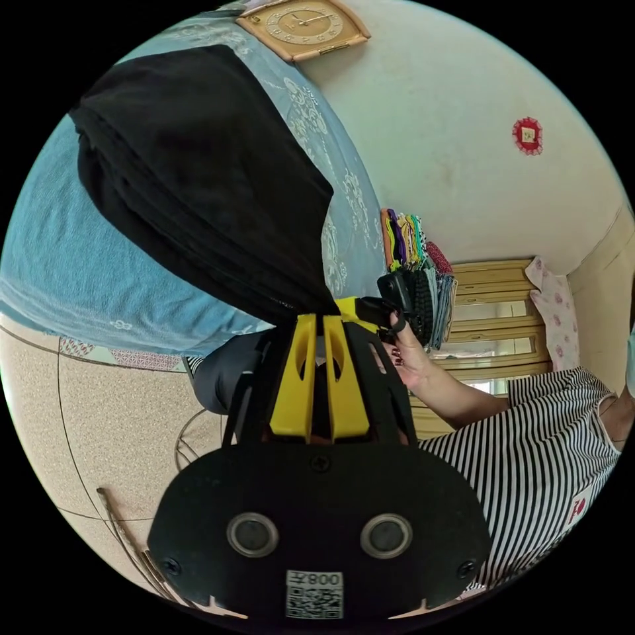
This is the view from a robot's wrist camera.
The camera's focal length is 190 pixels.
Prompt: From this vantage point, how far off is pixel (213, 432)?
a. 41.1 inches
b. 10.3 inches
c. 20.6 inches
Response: c. 20.6 inches

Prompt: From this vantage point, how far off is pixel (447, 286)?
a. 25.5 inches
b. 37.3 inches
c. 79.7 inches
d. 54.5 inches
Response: a. 25.5 inches

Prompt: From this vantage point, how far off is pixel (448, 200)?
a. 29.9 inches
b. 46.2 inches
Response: a. 29.9 inches

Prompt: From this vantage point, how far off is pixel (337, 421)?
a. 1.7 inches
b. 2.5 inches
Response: b. 2.5 inches

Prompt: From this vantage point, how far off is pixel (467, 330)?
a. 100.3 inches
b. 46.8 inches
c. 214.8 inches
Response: b. 46.8 inches

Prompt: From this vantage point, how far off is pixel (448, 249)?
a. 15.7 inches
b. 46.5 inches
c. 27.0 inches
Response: b. 46.5 inches

